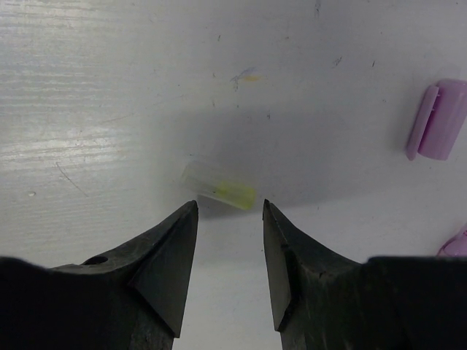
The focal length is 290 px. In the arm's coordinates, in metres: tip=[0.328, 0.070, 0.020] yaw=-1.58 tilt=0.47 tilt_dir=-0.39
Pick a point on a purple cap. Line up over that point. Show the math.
Purple cap: pixel (441, 114)
Where the gripper would land: (226, 197)
Error right in the image ≈ 0.111 m
Error up in the image ≈ 0.045 m
Image right, in the arm's axes = (cos(yaw), sin(yaw)) = (cos(-1.58), sin(-1.58)) = (-0.009, -1.000)
Image up, in the arm's axes = (-sin(yaw), cos(yaw)) = (1.000, -0.009)
Move = error right · image right + error up · image up = 0.111 · (-0.009, -1.000) + 0.045 · (1.000, -0.009) = (0.044, -0.111) m
Target = tip + move = (0.328, 0.070) + (0.044, -0.111) = (0.372, -0.041) m
Length of the move = √(0.044² + (-0.111)²) = 0.119 m
Already lined up (within 0.02 m)? 0.119 ≥ 0.02, so no
